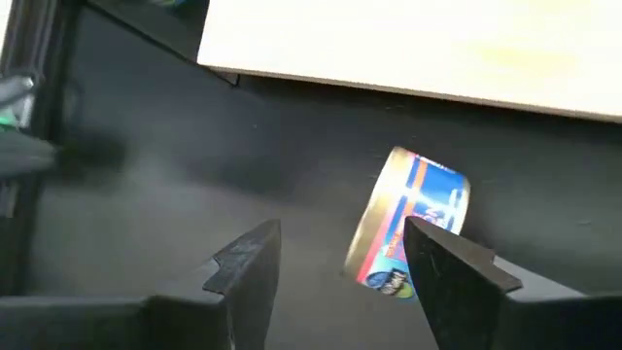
Q1. If the robot was trying to centre the can at pixel (x=422, y=190), did its aim overshoot to the left?
A1. yes

Q2. Should the gripper head left in the camera's view if it wants to get sideways closer to the can at pixel (x=422, y=190)?
A2. no

